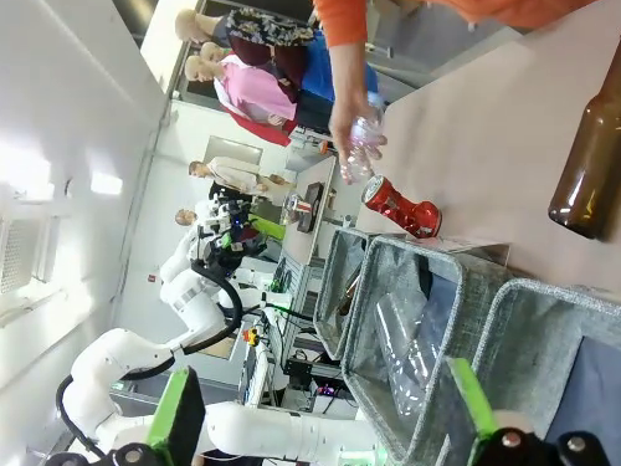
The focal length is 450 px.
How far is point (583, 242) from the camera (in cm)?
36.9
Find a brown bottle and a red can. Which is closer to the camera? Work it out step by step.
Brown bottle: at (601, 150), depth ≈ 31.4 cm
Red can: at (420, 219), depth ≈ 67.2 cm
Comparison: 31.4 < 67.2
Closer: brown bottle
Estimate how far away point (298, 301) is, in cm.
245.1
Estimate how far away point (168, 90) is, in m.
5.525
